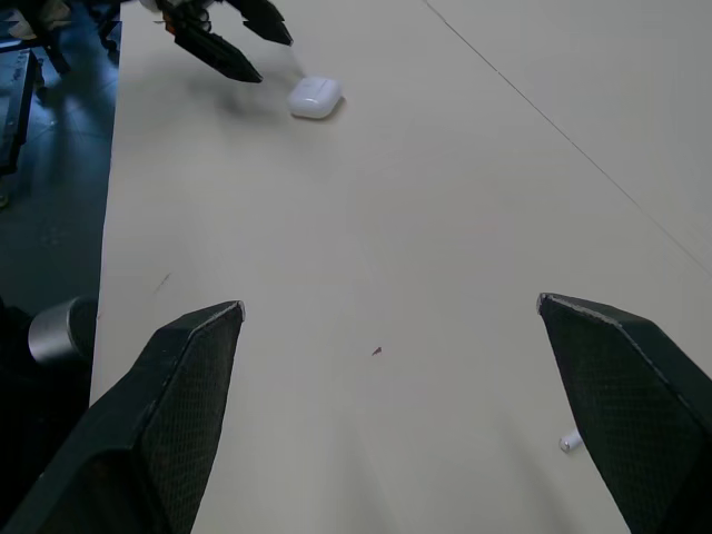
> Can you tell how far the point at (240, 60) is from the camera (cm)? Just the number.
37.5
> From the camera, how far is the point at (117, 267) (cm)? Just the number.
30.8
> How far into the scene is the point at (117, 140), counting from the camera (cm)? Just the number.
40.1
